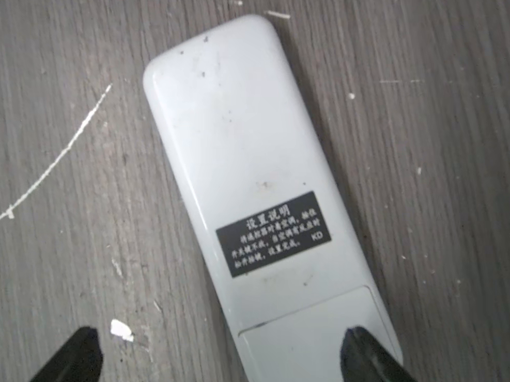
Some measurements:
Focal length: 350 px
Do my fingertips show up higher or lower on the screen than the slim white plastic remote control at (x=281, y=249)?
lower
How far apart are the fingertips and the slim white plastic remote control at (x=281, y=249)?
3.7 cm
